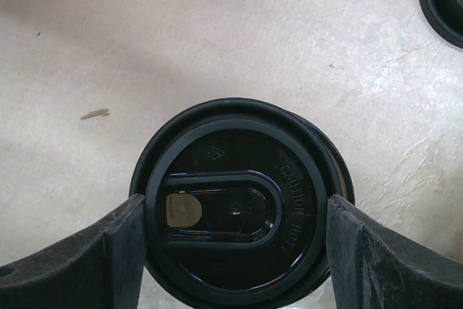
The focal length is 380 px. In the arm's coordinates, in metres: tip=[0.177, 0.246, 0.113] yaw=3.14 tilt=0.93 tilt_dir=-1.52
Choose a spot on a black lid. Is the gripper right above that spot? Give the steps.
Black lid: pixel (241, 171)
Where the gripper would land: (237, 203)
Error right in the image ≈ 0.002 m
Error up in the image ≈ 0.013 m
Image right, in the arm's axes = (cos(yaw), sin(yaw)) = (cos(3.14), sin(3.14)) = (-1.000, 0.002)
Image up, in the arm's axes = (-sin(yaw), cos(yaw)) = (-0.002, -1.000)
Move = error right · image right + error up · image up = 0.002 · (-1.000, 0.002) + 0.013 · (-0.002, -1.000) = (-0.002, -0.013) m
Goal = tip + move = (0.177, 0.246) + (-0.002, -0.013) = (0.175, 0.233) m
Distance to move = √((-0.002)² + (-0.013)²) = 0.013 m
Lined up (within 0.02 m)? 0.013 < 0.02, so yes
